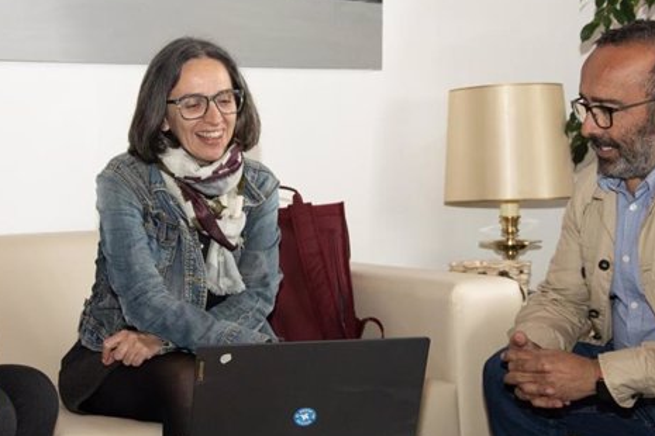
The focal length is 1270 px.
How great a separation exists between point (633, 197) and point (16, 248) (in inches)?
54.9

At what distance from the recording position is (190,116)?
2.77 meters

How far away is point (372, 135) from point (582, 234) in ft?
3.94

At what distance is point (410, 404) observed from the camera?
2038 mm

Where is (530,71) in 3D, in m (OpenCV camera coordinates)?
(0.64, -0.47, 4.05)

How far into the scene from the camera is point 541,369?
2.47 metres

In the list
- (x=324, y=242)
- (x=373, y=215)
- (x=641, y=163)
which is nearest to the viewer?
(x=641, y=163)

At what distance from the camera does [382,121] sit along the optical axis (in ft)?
12.5

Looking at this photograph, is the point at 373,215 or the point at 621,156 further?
the point at 373,215

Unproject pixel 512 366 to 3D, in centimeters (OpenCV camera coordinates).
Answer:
(37, 30, 255)

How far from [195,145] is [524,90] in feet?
3.67

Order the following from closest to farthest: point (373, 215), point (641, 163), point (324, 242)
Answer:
point (641, 163) → point (324, 242) → point (373, 215)

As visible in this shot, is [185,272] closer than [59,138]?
Yes

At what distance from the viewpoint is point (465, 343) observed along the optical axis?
2896 mm

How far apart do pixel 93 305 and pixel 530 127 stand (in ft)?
4.45

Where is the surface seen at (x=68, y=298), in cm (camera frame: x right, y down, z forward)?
(-61, 19, 297)

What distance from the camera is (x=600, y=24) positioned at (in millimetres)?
3757

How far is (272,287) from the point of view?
2.83m

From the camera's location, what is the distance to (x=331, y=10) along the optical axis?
3.62m

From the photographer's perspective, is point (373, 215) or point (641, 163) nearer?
point (641, 163)

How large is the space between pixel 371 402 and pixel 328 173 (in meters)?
1.76

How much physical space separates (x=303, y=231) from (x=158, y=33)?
0.70 metres

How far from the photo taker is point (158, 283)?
104 inches
